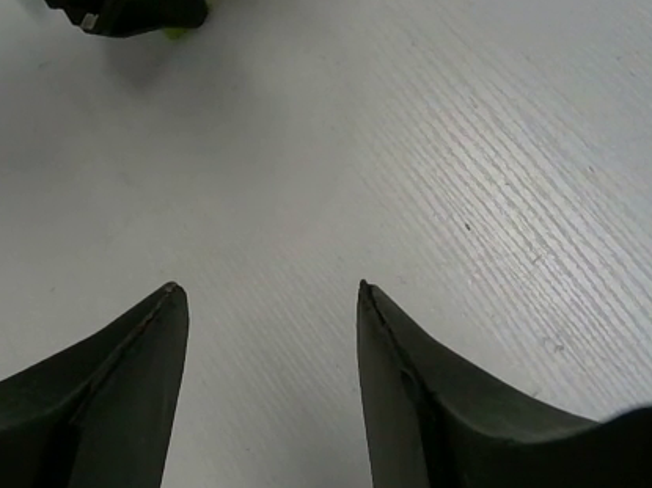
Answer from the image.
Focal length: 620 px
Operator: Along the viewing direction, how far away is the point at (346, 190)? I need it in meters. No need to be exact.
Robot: 0.32
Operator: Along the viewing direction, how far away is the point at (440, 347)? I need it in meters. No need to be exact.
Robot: 0.11
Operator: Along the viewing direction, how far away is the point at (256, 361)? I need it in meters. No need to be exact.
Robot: 0.32
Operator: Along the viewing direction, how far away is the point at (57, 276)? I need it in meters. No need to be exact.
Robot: 0.35
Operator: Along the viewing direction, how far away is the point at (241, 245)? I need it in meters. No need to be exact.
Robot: 0.33
